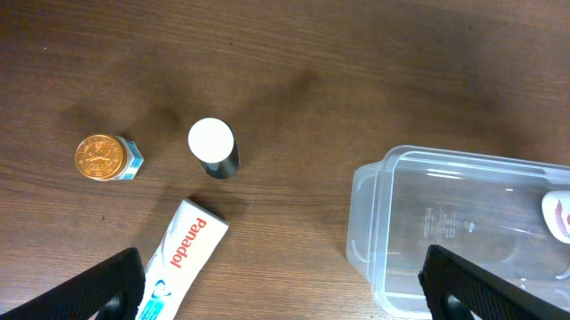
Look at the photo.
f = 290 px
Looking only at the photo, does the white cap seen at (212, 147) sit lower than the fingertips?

No.

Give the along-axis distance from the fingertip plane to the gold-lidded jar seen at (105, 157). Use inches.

Roughly 5.8in ahead of the tips.

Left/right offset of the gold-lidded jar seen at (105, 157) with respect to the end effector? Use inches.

6.0in left to line up with the gold-lidded jar seen at (105, 157).

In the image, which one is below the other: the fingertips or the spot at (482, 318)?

The spot at (482, 318) appears below the fingertips in the image.

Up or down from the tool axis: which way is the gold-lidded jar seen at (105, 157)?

In gripper coordinates, pointing straight at the gold-lidded jar seen at (105, 157) requires the gripper to move down.

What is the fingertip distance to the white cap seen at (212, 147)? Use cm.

Something like 12.1cm.

